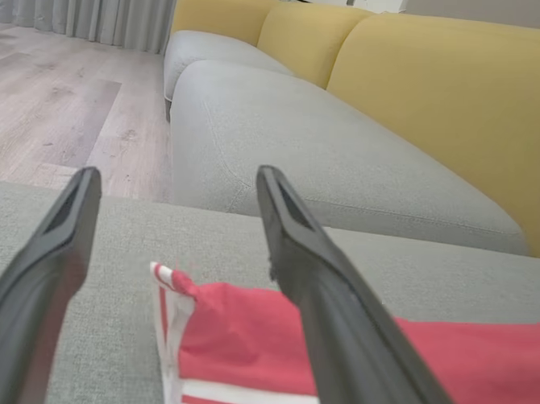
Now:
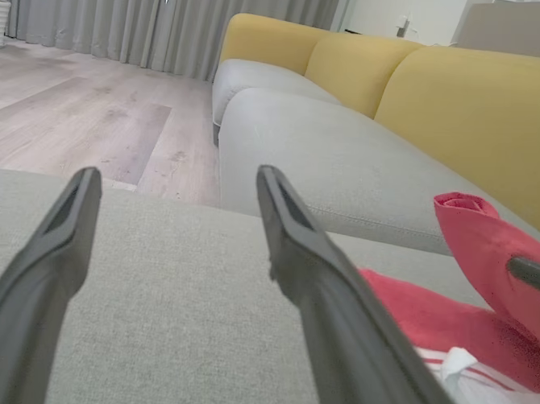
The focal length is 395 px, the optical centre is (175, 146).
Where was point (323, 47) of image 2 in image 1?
[275, 17]
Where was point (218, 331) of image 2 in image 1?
[143, 394]
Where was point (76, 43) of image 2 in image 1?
[17, 15]
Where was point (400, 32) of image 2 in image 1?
[349, 0]
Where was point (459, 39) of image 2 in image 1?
[408, 6]
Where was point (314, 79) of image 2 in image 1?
[266, 49]
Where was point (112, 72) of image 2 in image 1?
[57, 46]
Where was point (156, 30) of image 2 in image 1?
[103, 1]
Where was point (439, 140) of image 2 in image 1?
[391, 109]
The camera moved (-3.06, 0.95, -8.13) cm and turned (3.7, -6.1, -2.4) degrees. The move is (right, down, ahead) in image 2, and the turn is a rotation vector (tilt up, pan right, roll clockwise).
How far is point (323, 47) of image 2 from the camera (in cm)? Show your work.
In image 1: (275, 17)
Lens distortion: small
With the camera's turn undone = (275, 17) rotated by (-3.7, 6.1, 2.4) degrees = (324, 46)
Shift in x = 324 - 323 = 1 px, too small to triangulate
Depth by eye ≈ 250.9 cm
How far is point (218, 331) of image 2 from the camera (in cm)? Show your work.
In image 1: (143, 394)
Lens distortion: small
With the camera's turn undone = (143, 394) rotated by (-3.7, 6.1, 2.4) degrees = (173, 429)
Shift in y = 429 - 331 = 98 px
Pixels from centre = 429 - 146 = 283 px
Depth = (focal length · move down - pixels from centre · move ahead) / shift = (395 · 0.95 - 283 · (-8.13)) / 98 = (375.25 - (-2300.79)) / 98 = 2676.04 / 98 = 27.3 cm
